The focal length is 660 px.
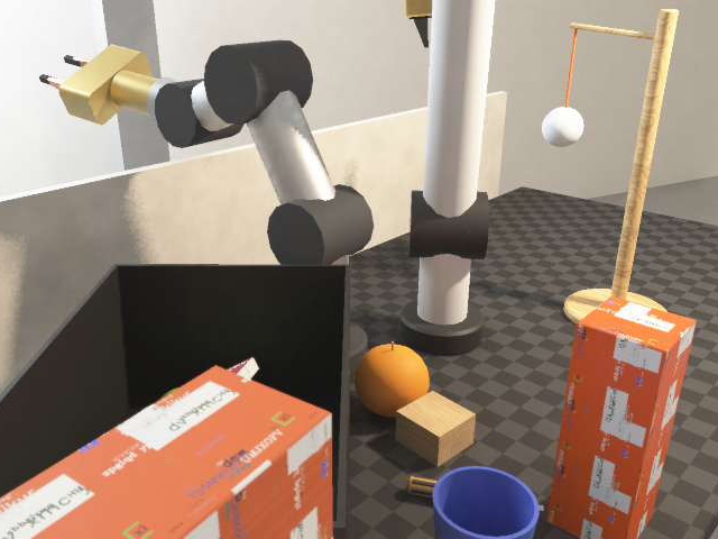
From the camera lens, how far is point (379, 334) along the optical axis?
0.927 m

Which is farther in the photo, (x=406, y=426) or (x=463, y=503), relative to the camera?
(x=406, y=426)

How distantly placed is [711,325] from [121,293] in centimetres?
80.0

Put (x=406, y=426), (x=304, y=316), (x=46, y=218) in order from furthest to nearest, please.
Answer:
(x=46, y=218)
(x=304, y=316)
(x=406, y=426)

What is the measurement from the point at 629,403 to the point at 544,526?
156mm

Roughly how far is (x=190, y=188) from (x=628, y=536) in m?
0.722

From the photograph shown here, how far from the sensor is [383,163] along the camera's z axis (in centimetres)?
130.9

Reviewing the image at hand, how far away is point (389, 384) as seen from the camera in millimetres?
706

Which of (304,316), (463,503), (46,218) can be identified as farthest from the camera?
(46,218)

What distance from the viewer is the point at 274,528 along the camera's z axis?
215mm

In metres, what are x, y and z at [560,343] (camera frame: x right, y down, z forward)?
(0.271, 0.099, 0.910)

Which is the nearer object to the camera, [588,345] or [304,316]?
[588,345]

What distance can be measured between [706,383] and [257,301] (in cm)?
54.8

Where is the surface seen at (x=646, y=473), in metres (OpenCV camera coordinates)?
(0.231, 0.164, 0.548)

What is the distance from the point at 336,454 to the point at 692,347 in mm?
522

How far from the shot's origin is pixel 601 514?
0.566m

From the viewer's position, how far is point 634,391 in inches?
20.23

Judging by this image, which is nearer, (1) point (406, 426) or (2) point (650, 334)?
(2) point (650, 334)

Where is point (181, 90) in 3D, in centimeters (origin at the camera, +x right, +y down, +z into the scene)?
(-23.8, -24.0, 87.0)

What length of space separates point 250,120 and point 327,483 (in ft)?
1.916

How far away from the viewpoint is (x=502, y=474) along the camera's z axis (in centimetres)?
49.4

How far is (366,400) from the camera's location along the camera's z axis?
0.724 metres

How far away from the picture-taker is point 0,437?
0.470 metres
